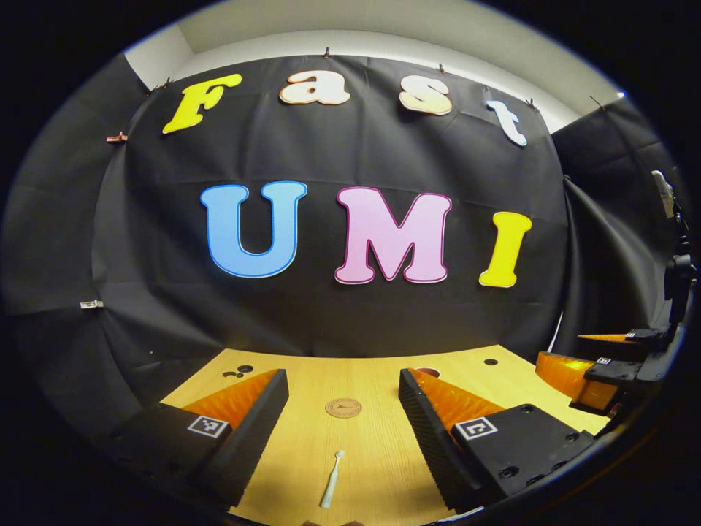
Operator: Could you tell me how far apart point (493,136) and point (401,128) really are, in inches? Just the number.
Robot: 15.2
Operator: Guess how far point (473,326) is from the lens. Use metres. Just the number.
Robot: 0.766
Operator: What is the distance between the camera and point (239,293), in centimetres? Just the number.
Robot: 69.2
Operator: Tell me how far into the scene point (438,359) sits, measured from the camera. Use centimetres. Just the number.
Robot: 72.3
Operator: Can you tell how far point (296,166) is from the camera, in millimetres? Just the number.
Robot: 650
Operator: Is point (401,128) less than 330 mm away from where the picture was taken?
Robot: no
